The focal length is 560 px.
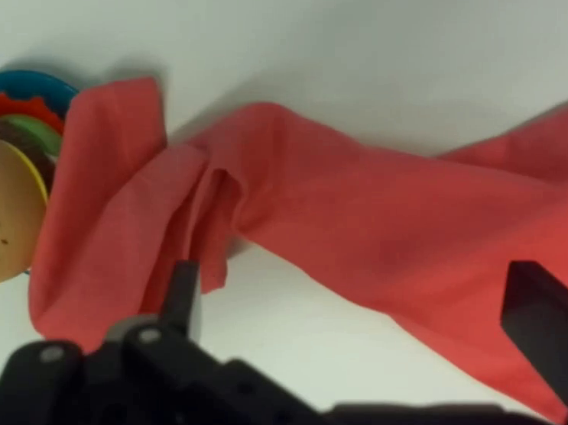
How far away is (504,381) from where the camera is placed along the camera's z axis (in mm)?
224

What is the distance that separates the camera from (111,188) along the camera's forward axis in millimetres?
225

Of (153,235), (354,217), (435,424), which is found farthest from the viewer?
(354,217)

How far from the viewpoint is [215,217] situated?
208 mm

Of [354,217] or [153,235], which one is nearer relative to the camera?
[153,235]

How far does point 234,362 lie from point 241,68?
14.7 centimetres

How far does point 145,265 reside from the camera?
188 mm

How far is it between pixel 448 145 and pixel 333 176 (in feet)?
0.144

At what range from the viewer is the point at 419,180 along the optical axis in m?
0.205

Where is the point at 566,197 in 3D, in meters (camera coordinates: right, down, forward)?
(0.096, -0.005, 0.199)

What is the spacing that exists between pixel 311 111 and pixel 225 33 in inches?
1.79

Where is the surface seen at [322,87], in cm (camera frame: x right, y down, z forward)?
(1.4, -4.8, 21.6)

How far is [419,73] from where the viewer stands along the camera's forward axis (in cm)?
20.7

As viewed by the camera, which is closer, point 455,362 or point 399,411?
point 399,411

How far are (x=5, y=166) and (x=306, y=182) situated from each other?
11.1 cm

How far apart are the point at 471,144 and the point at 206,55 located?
0.350 ft

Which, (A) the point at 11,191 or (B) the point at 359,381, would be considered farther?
(B) the point at 359,381

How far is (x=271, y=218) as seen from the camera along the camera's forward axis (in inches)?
8.60

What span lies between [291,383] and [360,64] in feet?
0.456

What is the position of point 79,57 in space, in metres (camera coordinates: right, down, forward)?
(-0.088, -0.067, 0.235)

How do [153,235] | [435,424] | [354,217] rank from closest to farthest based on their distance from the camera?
[435,424] < [153,235] < [354,217]

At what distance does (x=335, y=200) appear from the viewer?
21.0cm

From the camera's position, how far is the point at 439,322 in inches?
8.63
